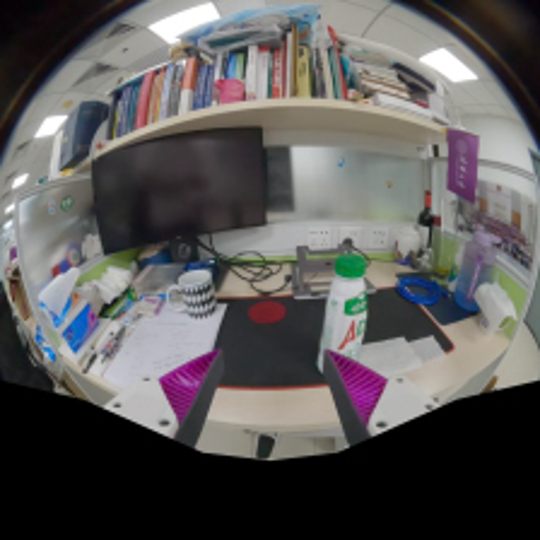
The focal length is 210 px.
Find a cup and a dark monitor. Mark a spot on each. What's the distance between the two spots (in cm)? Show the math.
Cup: pixel (196, 288), depth ≈ 42.6 cm
Dark monitor: pixel (186, 184), depth ≈ 54.5 cm
Gap across the image ≈ 30.0 cm
Depth gap = 54.5 - 42.6 = 11.9 cm
Straight-line distance = √(gap across the image² + depth gap²) = √(30.0² + 11.9²) = 32.3 cm
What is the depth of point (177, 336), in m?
0.409
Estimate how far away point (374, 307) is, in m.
0.474
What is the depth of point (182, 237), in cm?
60.6
